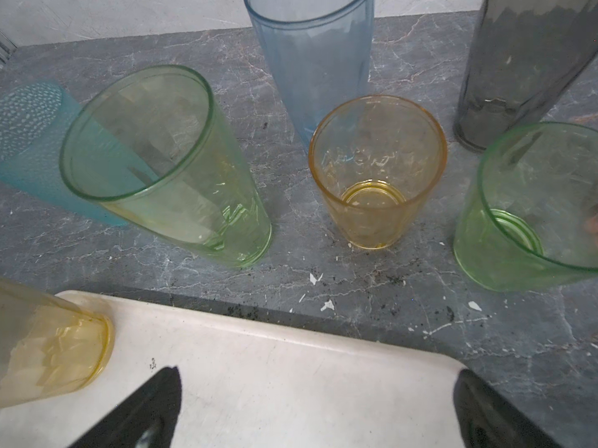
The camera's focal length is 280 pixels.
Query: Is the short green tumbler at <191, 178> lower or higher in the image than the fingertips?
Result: Higher.
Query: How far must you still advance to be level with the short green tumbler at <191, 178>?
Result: About 0.065 m.
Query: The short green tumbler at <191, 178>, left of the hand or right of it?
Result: Left.
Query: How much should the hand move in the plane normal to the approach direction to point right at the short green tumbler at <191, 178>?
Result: Left: 0.062 m / up: 0.046 m.
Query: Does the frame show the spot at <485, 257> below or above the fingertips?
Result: Above.
